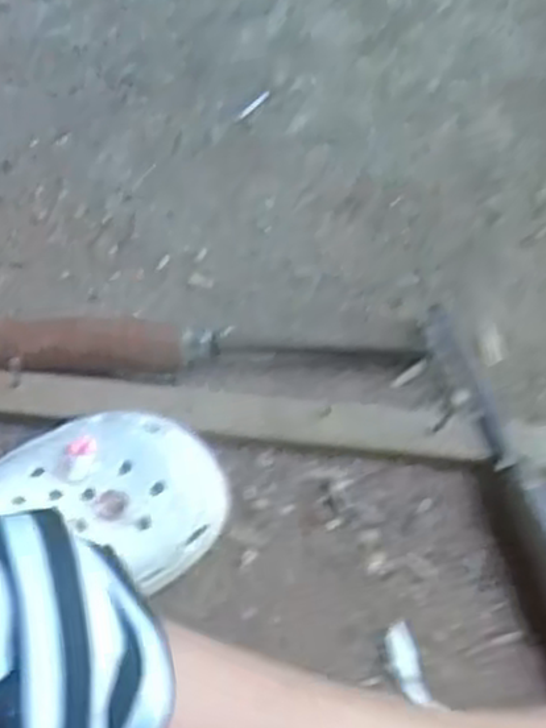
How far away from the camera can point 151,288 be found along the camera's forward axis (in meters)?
0.597

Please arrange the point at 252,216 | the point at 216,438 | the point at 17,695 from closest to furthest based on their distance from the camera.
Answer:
the point at 17,695 → the point at 216,438 → the point at 252,216

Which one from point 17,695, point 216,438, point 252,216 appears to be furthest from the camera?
point 252,216

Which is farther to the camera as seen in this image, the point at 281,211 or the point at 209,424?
the point at 281,211

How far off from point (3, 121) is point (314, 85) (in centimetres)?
21.0

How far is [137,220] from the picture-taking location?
61.5 centimetres

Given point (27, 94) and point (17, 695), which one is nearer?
point (17, 695)

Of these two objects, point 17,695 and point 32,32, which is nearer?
point 17,695

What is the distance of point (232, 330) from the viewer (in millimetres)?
586

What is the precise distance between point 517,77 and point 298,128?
0.157 meters

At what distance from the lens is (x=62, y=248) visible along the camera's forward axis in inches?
23.81

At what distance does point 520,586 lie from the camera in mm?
532

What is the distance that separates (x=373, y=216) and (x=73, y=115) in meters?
0.210

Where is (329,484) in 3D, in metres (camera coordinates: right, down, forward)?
(0.029, 0.067, 0.552)

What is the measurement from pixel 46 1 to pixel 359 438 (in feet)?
1.251

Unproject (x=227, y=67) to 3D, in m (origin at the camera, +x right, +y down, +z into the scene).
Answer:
(-0.033, -0.203, 0.673)

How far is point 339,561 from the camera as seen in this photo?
21.19 inches

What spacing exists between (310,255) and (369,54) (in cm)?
16.8

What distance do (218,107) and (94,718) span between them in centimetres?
48.5

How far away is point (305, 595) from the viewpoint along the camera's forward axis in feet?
1.741

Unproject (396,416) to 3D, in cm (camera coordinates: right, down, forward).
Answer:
(6.8, 2.9, 56.4)

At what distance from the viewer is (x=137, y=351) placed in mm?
558

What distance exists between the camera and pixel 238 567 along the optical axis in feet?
1.747
